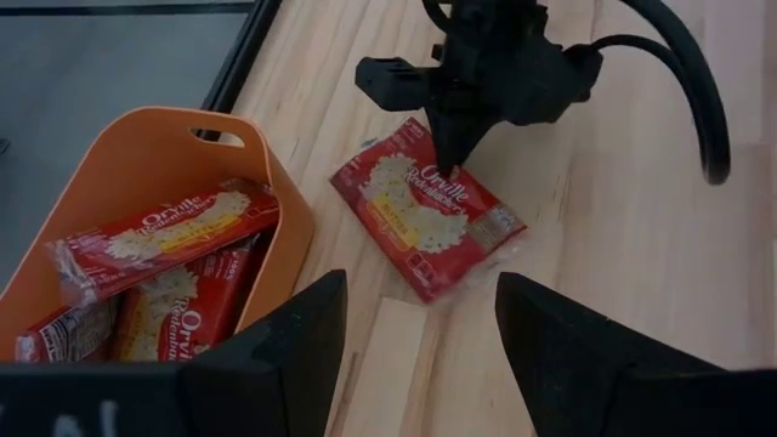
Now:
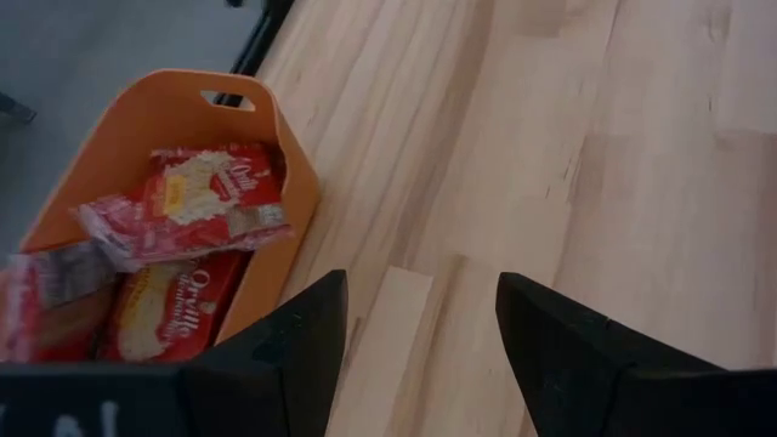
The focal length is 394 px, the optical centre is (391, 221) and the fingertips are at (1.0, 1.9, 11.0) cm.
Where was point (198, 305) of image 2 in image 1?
[191, 348]
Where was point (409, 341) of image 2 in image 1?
[408, 376]
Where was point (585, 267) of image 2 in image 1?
[580, 286]
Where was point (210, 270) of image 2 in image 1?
[201, 309]
